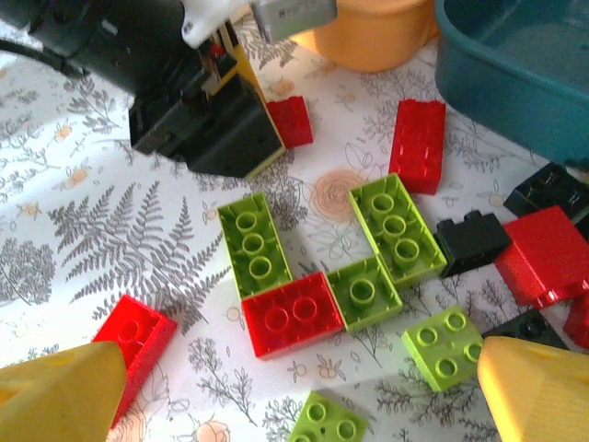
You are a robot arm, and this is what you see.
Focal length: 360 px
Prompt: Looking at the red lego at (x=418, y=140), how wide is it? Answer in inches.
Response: Around 1.3 inches.

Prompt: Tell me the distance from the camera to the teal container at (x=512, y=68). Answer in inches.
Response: Around 7.5 inches.

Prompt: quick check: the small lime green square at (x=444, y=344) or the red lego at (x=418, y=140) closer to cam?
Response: The small lime green square.

